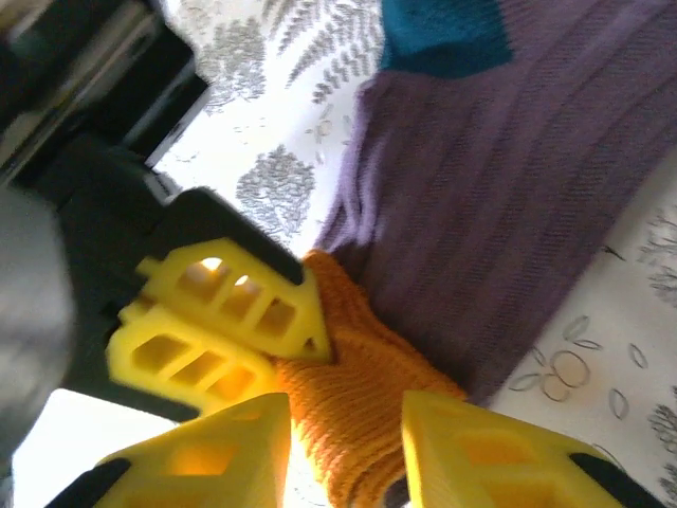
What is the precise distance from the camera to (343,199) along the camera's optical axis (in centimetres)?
15.2

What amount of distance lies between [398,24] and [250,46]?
10.8 cm

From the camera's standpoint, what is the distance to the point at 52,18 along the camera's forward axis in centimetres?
7.4

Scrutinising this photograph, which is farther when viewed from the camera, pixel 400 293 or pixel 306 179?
pixel 306 179

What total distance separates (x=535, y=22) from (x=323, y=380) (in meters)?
0.112

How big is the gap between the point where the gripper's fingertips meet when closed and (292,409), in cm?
2.2

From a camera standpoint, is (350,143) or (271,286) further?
(350,143)

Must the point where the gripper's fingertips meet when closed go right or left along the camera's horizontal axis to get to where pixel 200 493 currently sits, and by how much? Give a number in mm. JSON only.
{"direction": "left", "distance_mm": 21}

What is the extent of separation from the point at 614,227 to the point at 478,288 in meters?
0.036

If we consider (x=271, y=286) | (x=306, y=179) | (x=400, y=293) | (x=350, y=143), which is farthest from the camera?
(x=306, y=179)

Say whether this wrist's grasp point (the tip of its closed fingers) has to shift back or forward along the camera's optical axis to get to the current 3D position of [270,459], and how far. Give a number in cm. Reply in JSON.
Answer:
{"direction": "back", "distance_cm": 2.2}

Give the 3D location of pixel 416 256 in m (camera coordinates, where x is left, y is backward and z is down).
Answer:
(-0.022, -0.123, 0.001)

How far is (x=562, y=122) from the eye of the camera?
10.5 cm

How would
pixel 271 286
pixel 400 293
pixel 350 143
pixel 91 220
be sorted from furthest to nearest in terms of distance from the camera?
pixel 350 143 > pixel 400 293 > pixel 271 286 > pixel 91 220

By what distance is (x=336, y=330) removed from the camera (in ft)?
0.404

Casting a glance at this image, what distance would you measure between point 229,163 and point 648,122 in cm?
18.0

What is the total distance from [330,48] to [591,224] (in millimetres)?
122

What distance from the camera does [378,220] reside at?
0.429ft

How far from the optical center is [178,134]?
12.2 centimetres

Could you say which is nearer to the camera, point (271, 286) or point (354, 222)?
point (271, 286)

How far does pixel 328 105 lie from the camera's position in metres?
0.167

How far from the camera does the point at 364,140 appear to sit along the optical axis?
13.8 cm

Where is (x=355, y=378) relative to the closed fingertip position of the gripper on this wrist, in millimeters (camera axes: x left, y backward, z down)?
(-3, -20, -2)

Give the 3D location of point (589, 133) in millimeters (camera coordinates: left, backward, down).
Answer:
(-61, -101, -30)

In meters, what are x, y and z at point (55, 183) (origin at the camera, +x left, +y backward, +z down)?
(0.053, -0.076, -0.013)

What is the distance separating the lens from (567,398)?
0.102 m

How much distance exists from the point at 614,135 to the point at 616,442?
0.072 m
